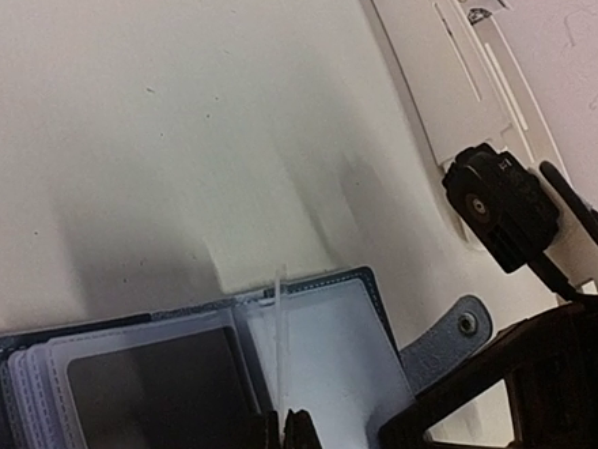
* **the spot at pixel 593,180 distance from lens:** 58 cm
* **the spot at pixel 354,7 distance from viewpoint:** 31 cm
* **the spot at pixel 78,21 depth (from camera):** 15 cm
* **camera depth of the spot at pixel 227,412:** 12 cm
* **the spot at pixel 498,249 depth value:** 20 cm
